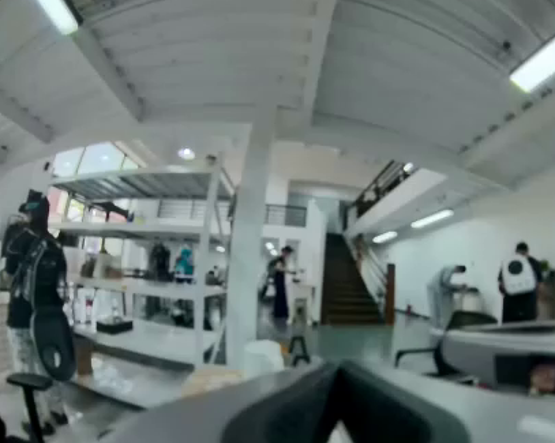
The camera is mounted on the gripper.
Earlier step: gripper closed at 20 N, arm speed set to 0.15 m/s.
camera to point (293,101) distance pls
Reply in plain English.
I'd say 2.00 m.

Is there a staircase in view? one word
Yes

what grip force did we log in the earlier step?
The logged grip force was 20 N.

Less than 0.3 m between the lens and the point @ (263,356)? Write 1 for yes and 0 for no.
0

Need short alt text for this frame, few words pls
Wide-angle view of a workshop interior

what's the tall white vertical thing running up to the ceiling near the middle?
It's a white support column.

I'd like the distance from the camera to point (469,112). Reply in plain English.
About 1.38 m.

